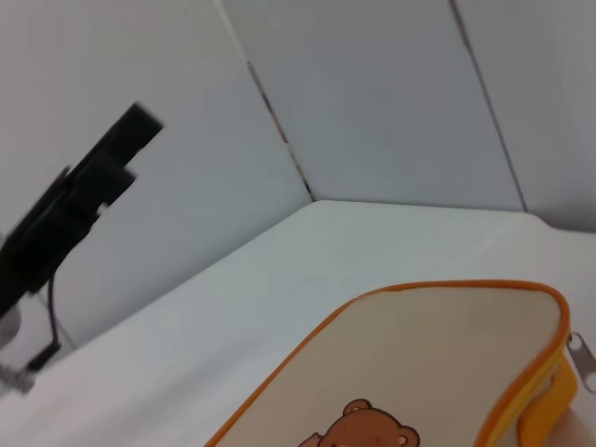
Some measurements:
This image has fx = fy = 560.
<question>I need to know which is nearer the camera, the point at column 212, row 208 or the point at column 569, row 164.</question>
<answer>the point at column 569, row 164</answer>
<question>I need to know which is nearer the camera, the point at column 37, row 386 or the point at column 249, row 342.</question>
<answer>the point at column 249, row 342</answer>
<question>I need to know which is nearer the camera, the point at column 531, row 167 or the point at column 157, row 148.</question>
<answer>the point at column 531, row 167</answer>
<question>In this picture, how far from the camera is the point at column 253, row 169? I need it in inches.</question>
<answer>roughly 33.7 inches</answer>
<question>Now find how far the point at column 212, row 208 is from the point at column 569, row 164. I need it in inches.</question>
<answer>roughly 19.9 inches</answer>
